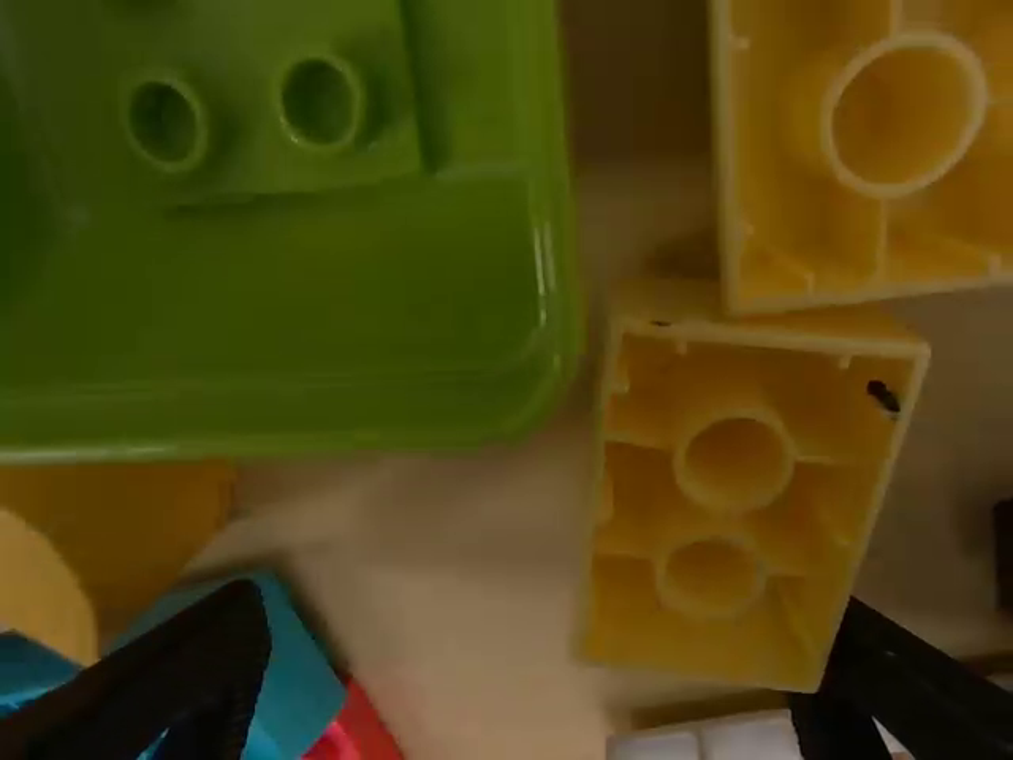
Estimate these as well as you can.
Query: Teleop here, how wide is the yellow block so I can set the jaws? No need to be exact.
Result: 30 millimetres
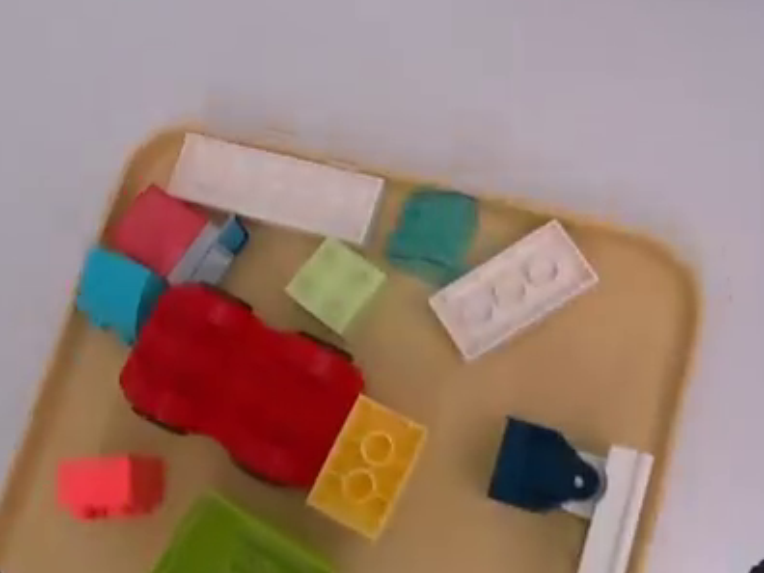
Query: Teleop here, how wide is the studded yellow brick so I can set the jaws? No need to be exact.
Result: 33 millimetres
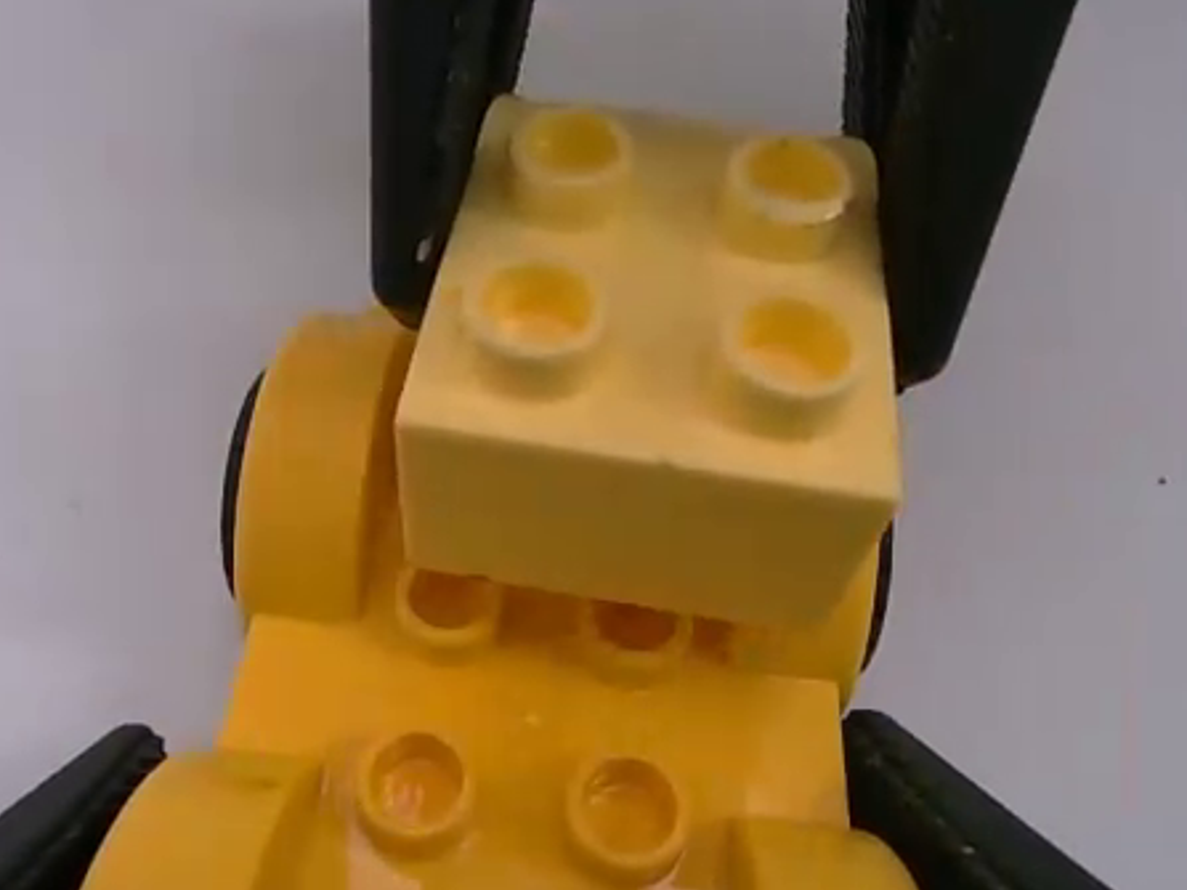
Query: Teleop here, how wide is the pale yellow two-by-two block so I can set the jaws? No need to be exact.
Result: 32 millimetres
